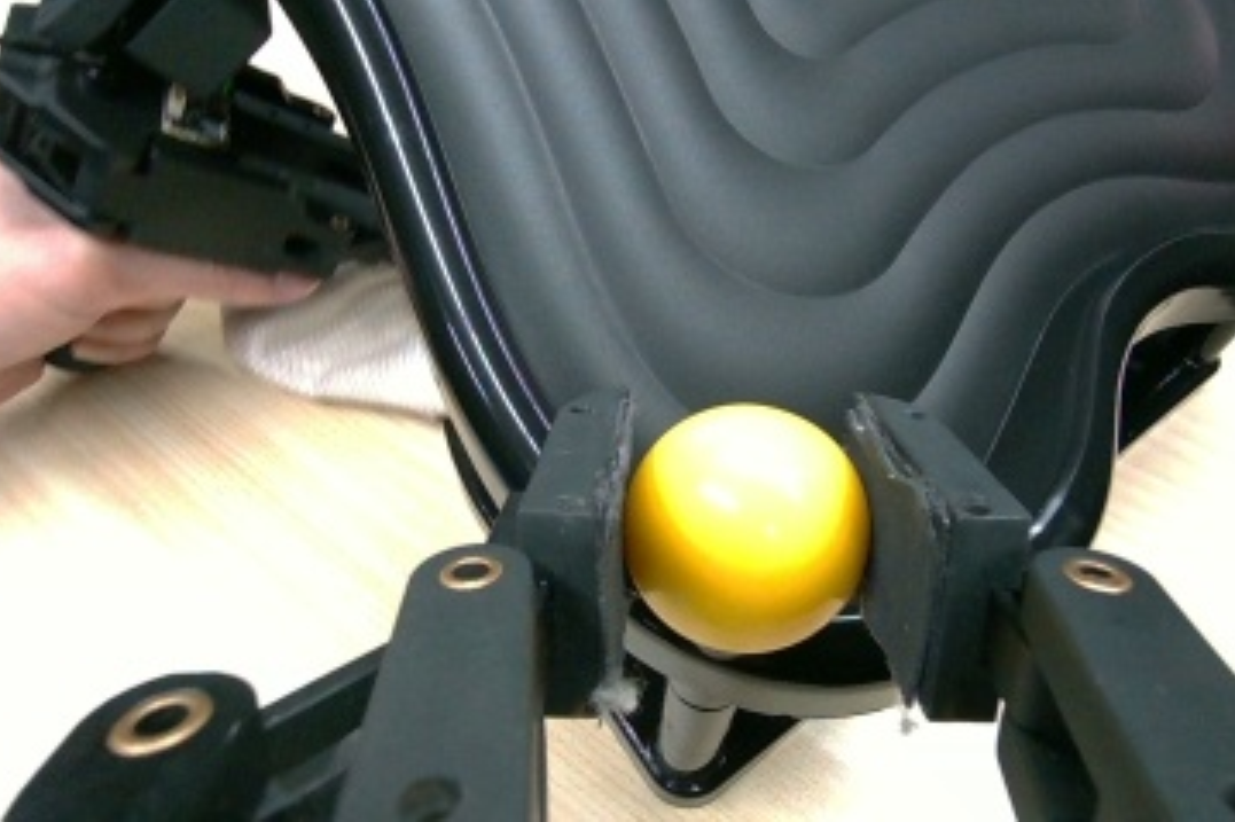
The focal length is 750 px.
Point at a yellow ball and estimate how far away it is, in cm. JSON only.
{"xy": [744, 521], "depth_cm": 8.6}
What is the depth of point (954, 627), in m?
0.074
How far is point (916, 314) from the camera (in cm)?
16.4
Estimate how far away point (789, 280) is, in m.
0.161
